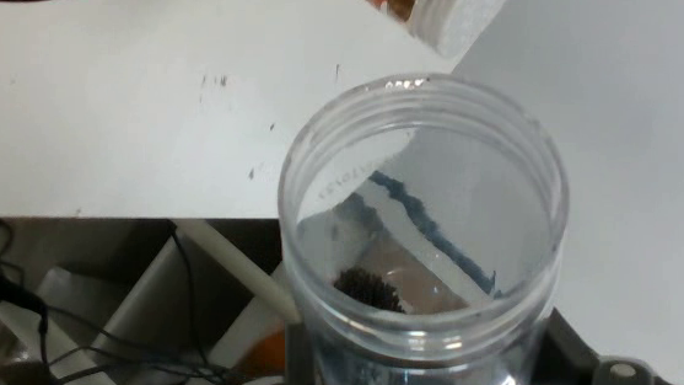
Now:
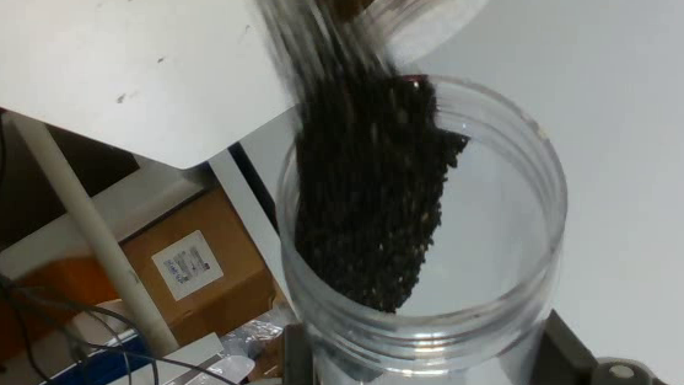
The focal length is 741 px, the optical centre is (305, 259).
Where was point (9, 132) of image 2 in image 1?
[186, 245]
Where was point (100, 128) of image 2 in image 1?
[243, 207]
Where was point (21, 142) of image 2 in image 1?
[197, 248]
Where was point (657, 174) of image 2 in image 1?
out of view
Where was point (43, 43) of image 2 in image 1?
[166, 151]
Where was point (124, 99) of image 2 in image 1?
[254, 173]
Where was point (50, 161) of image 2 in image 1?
[225, 255]
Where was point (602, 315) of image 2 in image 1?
out of view
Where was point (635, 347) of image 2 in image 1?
out of view
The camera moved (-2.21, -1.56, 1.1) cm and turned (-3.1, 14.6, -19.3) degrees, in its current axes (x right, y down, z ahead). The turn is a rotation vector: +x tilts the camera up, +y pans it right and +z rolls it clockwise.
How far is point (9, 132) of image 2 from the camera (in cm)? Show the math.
Same point in image 1: (186, 245)
Lens distortion: small
Without the rotation = (186, 245) rotated by (3.1, -14.6, 19.3) degrees = (2, 128)
Shift in x = 2 − 9 = -7 px, too small to triangulate
Estimated depth ≈ 123.3 cm
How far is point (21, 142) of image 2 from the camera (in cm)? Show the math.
Same point in image 1: (197, 248)
Lens distortion: small
Without the rotation = (197, 248) rotated by (3.1, -14.6, 19.3) degrees = (13, 135)
Shift in x = 13 − 21 = -8 px, too small to triangulate
Estimated depth ≈ 125.6 cm
